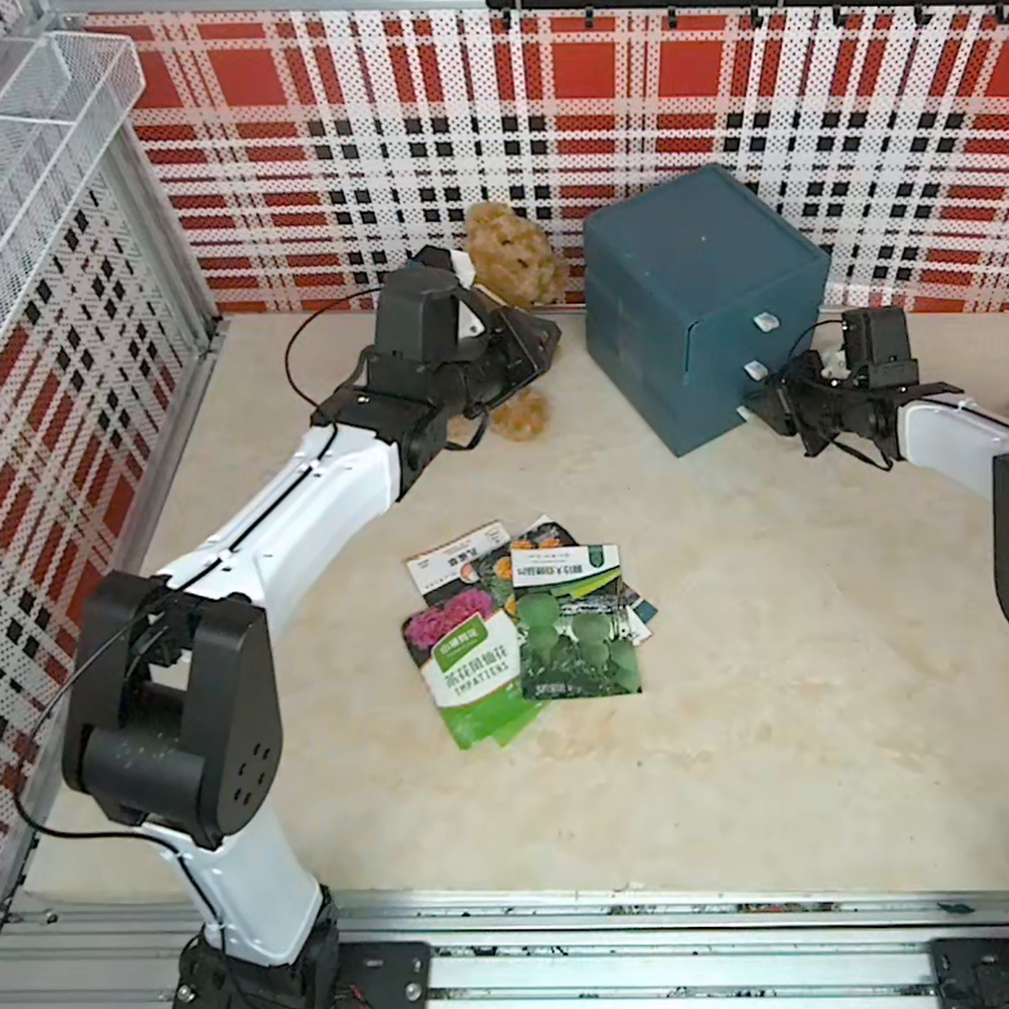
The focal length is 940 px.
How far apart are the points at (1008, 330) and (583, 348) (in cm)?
55.8
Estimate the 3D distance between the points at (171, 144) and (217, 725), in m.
0.828
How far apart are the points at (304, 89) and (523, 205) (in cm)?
28.5
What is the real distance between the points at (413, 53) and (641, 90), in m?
0.249
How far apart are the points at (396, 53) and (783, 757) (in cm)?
80.9
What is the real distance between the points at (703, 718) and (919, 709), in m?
0.210
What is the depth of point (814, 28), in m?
0.982
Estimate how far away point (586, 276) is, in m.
1.090
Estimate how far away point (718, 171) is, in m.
1.102
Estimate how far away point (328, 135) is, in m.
1.078
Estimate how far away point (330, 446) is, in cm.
61.7
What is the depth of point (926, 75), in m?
1.030
